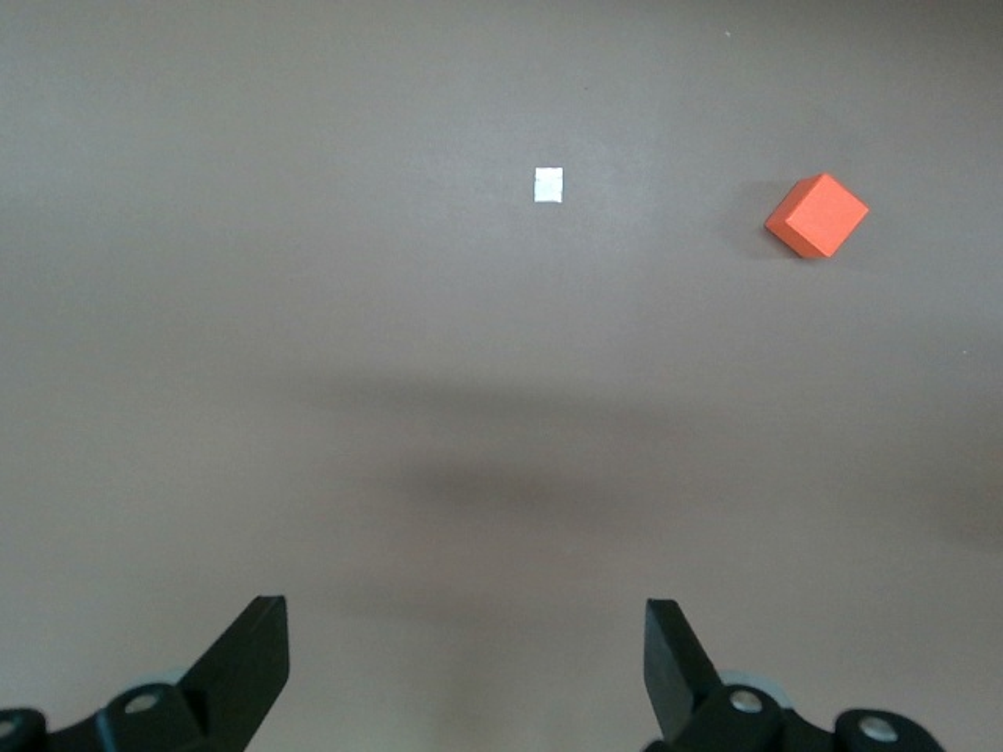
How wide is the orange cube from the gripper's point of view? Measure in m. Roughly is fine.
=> 0.06
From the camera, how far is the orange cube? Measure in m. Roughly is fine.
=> 0.49
